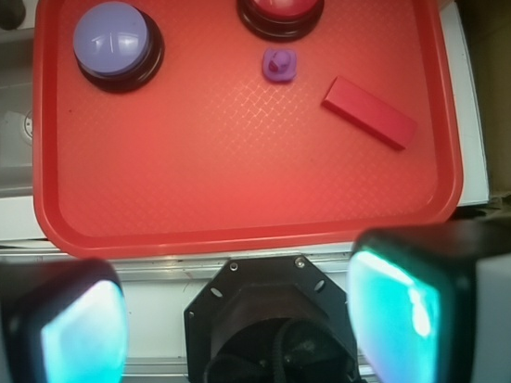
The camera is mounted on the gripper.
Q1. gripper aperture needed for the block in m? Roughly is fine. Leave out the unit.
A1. 0.03

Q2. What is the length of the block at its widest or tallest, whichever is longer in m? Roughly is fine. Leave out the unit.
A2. 0.10

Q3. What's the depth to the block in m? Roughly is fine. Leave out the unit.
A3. 0.29

